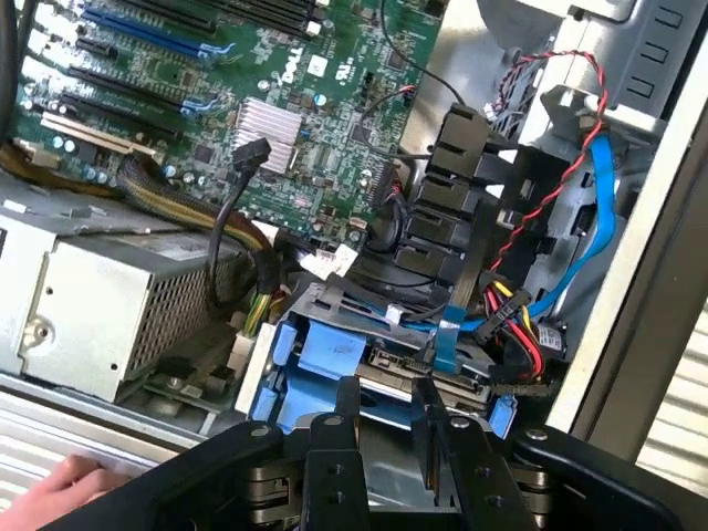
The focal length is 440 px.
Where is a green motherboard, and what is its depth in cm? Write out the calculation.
Pixel: (183, 80)
Edges: (31, 36), (399, 136)
Size in pixels = sqrt((399 - 31)^2 + (136 - 36)^2) = 381 px
True size: about 28.4 cm
Depth = focal length * true size / size in pixels = 440 * 28.4 / 381 = 32.8 cm
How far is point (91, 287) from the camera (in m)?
0.188
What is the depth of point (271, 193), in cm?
33.0
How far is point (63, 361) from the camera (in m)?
0.192
